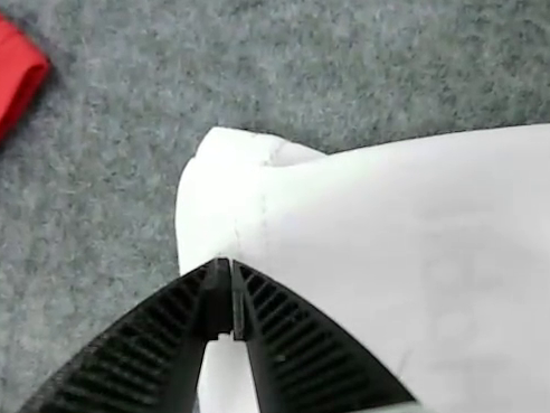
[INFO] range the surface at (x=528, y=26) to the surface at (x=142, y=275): 0.125 m
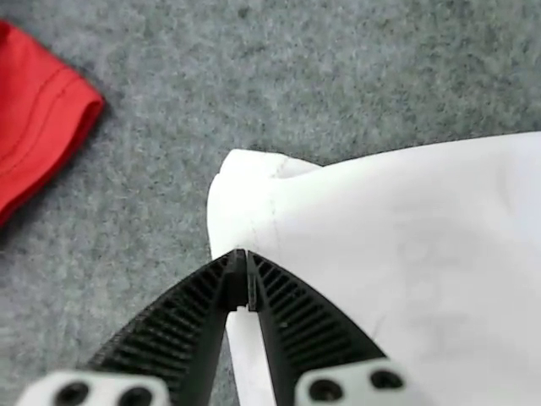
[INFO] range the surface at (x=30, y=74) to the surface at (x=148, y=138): 0.043 m
